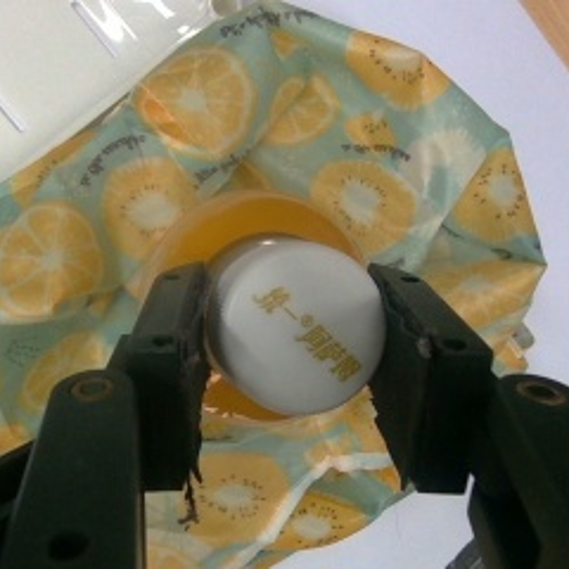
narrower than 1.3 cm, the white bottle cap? no
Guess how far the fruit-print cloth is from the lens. 24.7 cm
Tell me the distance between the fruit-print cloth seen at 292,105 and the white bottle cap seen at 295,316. 18.1 cm
